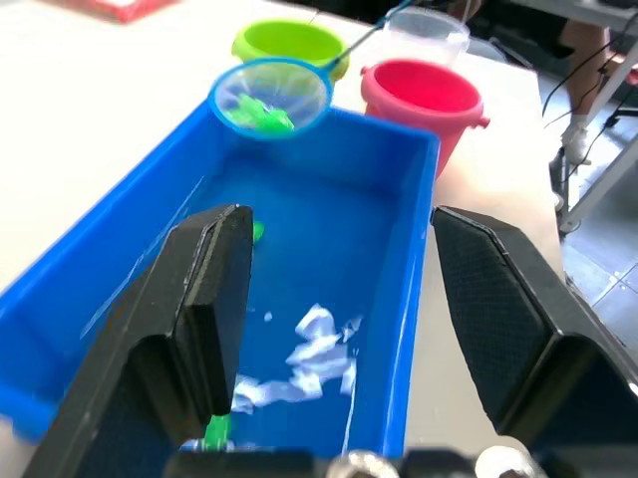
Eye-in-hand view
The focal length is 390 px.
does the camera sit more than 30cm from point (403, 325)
No
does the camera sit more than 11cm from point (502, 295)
No
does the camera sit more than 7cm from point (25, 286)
Yes
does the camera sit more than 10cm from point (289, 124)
Yes
